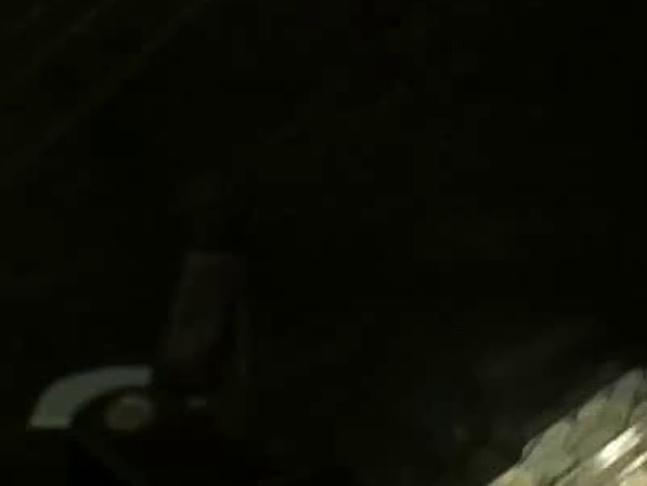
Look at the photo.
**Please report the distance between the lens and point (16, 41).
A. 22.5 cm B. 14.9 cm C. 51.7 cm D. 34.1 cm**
D

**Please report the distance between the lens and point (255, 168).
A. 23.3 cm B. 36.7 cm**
B

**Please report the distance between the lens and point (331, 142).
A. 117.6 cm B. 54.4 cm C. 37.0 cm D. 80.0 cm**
C

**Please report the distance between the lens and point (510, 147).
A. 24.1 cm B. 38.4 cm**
B

